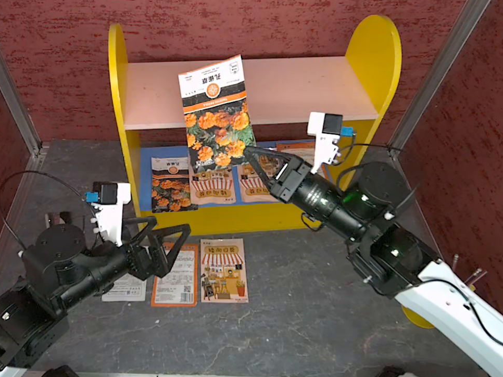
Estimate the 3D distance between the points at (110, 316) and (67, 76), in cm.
66.2
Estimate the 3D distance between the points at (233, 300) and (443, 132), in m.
0.741
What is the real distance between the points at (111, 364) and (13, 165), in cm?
67.0
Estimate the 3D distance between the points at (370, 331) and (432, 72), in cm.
71.0
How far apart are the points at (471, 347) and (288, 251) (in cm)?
56.6
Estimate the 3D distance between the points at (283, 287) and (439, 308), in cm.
50.0
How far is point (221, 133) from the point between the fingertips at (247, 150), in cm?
5.3
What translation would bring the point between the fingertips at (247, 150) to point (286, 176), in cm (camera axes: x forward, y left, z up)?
-4.4, -5.1, -4.1
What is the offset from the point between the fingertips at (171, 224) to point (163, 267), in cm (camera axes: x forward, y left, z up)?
-8.7, 0.4, -5.0
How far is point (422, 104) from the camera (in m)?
1.112
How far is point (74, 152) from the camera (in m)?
1.215
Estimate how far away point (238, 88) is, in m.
0.603
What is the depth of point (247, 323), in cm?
87.3
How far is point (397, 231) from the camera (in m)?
0.515
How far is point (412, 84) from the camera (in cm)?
108.8
